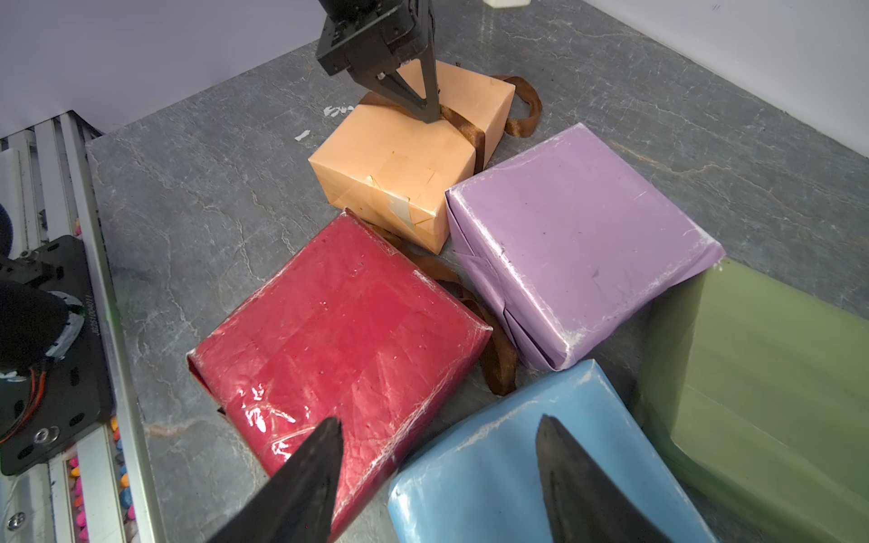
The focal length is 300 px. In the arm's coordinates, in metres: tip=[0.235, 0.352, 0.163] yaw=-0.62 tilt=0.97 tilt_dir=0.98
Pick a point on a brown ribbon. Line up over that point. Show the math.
Brown ribbon: at (464, 125)
Going straight down, the gripper lands at: (444, 440)
Offset right in the picture ≈ 0.018 m
Offset up in the picture ≈ 0.234 m
Picture right, in the arm's axes = (cos(yaw), sin(yaw)) = (cos(-0.62), sin(-0.62)) = (0.814, -0.581)
Picture up, in the arm's axes = (-sin(yaw), cos(yaw)) = (0.581, 0.814)
Move = offset right × picture right + offset up × picture up = 0.018 × (0.814, -0.581) + 0.234 × (0.581, 0.814) = (0.151, 0.180) m
New position = tip + move = (0.235, 0.352) + (0.151, 0.180) = (0.386, 0.532) m
Distance to move = √(0.151² + 0.180²) = 0.235 m
Already lined up (within 0.02 m)? 0.235 ≥ 0.02, so no
